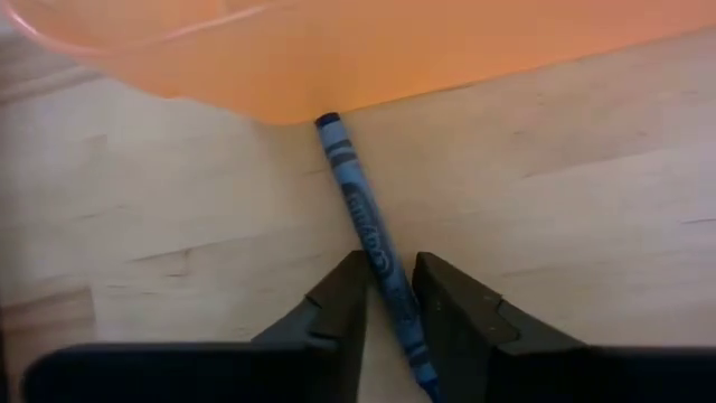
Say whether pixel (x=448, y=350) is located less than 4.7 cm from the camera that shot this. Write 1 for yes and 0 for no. 0
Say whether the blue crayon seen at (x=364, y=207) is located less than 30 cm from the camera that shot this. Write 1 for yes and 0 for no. 1
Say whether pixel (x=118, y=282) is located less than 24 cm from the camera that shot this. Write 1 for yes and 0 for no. 1
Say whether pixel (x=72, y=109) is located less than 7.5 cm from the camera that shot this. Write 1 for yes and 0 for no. 0
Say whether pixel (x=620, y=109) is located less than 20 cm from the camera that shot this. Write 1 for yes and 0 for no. 1
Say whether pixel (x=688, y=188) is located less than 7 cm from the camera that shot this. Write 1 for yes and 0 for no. 0
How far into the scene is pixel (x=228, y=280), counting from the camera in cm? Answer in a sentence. Judging by eye, pixel (x=228, y=280) is 11.1 cm from the camera.
